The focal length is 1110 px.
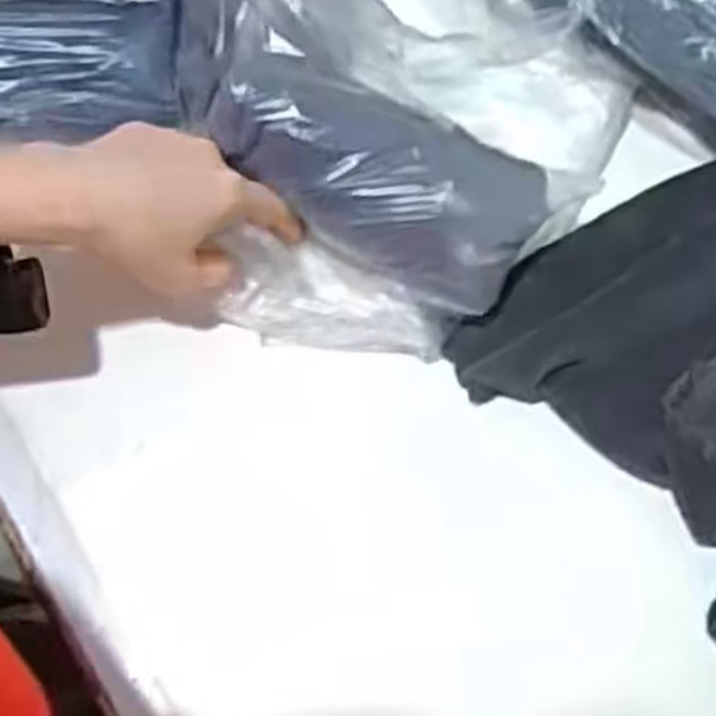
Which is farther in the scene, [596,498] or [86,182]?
[596,498]

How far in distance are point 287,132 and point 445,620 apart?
261mm

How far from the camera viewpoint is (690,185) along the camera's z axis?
24.13 inches

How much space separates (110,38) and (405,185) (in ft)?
0.620

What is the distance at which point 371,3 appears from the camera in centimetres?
54.1

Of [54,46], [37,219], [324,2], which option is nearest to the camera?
[37,219]

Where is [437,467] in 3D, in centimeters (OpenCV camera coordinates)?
(4.2, 5.7, 59.6)

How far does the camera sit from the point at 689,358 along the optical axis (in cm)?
56.3

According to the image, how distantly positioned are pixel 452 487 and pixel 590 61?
249 millimetres

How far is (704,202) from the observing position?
1.988 feet

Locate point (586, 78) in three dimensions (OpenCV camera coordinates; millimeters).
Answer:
(130, -159, 620)

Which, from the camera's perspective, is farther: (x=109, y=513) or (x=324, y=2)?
(x=109, y=513)

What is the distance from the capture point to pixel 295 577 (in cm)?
59.6

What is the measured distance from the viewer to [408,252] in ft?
1.852

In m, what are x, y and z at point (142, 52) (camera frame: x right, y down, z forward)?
(-0.118, -0.168, 0.601)

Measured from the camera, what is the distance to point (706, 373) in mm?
557

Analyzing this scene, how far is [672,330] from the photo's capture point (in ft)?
1.882

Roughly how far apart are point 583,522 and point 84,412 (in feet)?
0.879

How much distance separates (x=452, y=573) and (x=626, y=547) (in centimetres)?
9.0

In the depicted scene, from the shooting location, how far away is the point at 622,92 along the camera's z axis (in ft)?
2.061

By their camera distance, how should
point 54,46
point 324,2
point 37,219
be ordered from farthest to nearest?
point 54,46 → point 324,2 → point 37,219

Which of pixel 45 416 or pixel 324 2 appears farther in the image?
pixel 45 416

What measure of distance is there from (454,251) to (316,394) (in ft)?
0.362
